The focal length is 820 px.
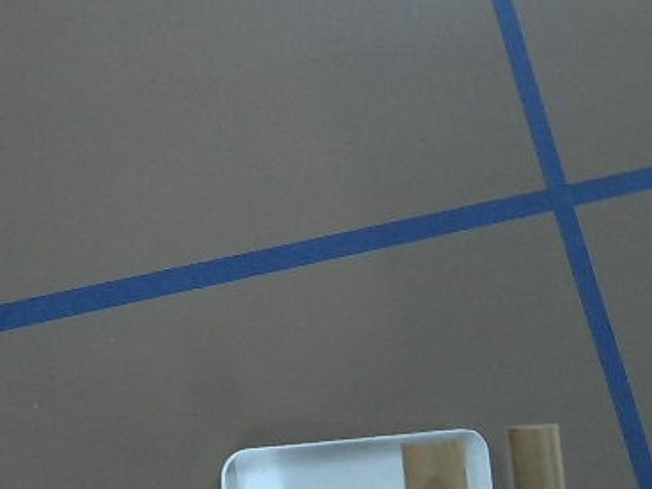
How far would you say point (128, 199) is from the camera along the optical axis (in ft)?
1.05

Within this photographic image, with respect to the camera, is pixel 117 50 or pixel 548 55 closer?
pixel 117 50

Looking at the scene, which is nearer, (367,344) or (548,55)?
(367,344)

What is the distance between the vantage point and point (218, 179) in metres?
0.33

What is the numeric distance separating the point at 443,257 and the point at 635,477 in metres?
0.12

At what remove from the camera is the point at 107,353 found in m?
0.30

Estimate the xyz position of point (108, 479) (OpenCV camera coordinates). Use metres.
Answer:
(-0.079, 0.086, 0.295)

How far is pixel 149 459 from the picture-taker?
0.30 metres

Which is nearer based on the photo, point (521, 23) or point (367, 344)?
point (367, 344)

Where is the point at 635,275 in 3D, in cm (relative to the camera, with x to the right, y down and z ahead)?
(13.7, 1.4, 36.7)

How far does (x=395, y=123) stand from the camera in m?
0.35

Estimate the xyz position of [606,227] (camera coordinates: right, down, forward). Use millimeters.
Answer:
(125, -7, 369)

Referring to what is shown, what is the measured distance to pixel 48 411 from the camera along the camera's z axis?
0.29 meters

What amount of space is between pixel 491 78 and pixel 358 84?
0.06m

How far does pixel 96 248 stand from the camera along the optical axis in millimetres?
313

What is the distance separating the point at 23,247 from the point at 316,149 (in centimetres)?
12.1

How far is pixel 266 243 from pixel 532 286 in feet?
0.38

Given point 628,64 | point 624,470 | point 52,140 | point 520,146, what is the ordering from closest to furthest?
1. point 52,140
2. point 624,470
3. point 520,146
4. point 628,64

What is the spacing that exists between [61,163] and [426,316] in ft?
0.51

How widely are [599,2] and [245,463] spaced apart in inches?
10.50

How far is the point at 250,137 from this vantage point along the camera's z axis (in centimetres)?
33.8

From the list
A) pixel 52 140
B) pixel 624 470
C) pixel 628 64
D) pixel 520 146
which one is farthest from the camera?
pixel 628 64

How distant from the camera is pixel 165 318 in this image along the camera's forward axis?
0.31 meters
